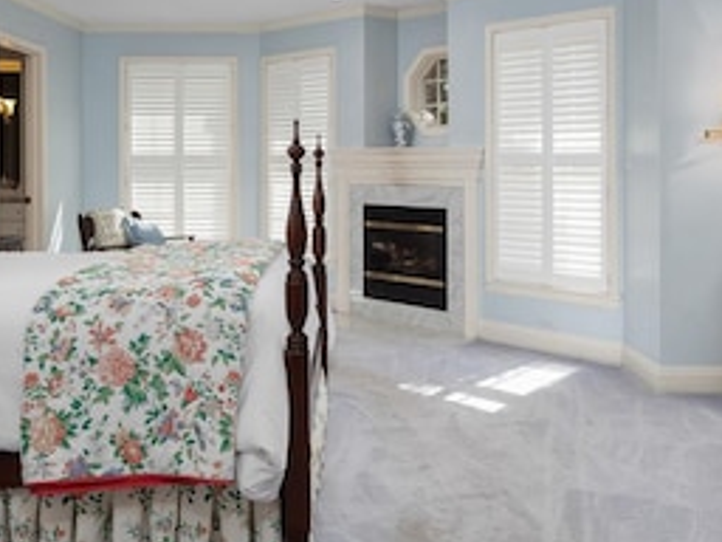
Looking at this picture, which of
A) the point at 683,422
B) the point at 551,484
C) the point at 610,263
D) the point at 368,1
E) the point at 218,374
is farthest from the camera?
the point at 368,1

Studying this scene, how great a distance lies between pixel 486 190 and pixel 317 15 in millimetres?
2172

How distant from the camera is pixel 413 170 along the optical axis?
613 centimetres

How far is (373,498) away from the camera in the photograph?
10.5 feet

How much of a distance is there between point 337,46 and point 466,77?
1376 mm

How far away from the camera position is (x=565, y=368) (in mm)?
5073

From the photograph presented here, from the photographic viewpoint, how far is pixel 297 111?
22.9ft

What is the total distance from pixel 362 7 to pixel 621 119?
2410 mm

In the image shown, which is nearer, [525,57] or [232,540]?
[232,540]

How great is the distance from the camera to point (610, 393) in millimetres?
4549

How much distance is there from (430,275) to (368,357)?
106cm

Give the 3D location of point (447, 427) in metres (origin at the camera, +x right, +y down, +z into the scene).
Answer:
(0.40, 0.70, 3.99)

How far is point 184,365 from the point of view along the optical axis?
8.39ft

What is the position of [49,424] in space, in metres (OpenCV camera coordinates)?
(-0.91, 0.43, 2.55)

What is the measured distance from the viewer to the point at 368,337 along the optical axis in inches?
232

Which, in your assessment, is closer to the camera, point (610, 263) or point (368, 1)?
point (610, 263)

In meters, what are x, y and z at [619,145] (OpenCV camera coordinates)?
(1.55, -0.76, 4.96)

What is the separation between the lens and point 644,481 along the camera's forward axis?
337cm

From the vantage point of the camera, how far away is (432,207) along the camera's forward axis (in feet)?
19.8

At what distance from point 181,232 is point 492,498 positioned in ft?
15.5

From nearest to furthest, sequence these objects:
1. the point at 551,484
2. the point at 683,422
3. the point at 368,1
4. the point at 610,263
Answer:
1. the point at 551,484
2. the point at 683,422
3. the point at 610,263
4. the point at 368,1

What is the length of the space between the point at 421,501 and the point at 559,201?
2.69 m

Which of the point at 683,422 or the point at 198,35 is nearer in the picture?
the point at 683,422
